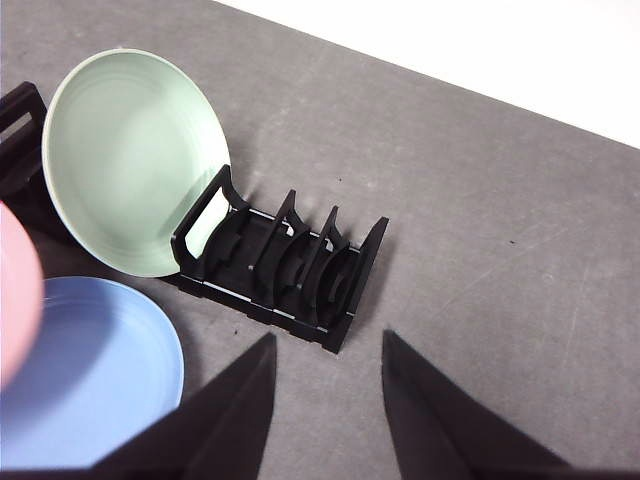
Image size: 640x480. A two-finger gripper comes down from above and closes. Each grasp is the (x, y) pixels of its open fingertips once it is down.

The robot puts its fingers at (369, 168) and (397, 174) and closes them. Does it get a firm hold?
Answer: No

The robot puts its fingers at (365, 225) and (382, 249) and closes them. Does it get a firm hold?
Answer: No

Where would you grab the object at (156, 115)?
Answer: [[357, 233], [389, 241]]

